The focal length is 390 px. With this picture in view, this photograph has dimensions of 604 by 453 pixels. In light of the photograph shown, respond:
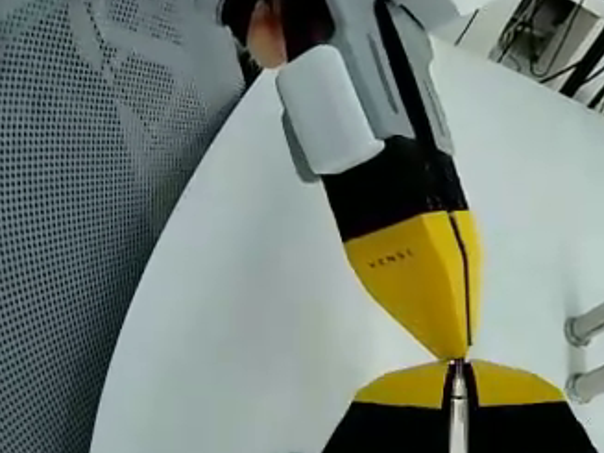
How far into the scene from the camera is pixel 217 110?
12.34 inches

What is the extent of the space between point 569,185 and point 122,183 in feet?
1.316

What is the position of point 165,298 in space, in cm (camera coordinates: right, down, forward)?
(-8.4, 4.2, 22.1)

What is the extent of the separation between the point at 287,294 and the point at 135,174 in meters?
0.134

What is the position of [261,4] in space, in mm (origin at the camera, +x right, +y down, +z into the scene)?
(-22, -83, 135)

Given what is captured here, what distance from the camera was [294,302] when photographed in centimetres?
23.1

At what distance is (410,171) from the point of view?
9.7 centimetres

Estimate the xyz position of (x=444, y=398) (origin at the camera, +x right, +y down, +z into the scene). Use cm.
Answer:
(3.2, 4.3, 8.6)

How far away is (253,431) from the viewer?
0.614ft

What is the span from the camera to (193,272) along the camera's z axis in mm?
232

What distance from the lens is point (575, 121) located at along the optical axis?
40.2 centimetres

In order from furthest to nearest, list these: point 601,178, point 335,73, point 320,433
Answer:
point 601,178 → point 320,433 → point 335,73

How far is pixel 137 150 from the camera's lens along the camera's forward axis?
0.840 feet

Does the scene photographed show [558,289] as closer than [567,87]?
Yes

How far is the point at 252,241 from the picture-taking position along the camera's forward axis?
250mm

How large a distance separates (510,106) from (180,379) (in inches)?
16.61

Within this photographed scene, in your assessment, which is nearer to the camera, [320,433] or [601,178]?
[320,433]

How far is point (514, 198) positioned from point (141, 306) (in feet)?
0.995

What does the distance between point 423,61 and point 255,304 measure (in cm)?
15.9

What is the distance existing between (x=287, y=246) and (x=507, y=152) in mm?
239

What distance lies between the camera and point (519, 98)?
400 millimetres

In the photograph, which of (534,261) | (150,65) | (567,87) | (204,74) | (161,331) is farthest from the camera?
(567,87)

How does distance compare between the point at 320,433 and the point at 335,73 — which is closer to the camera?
the point at 335,73
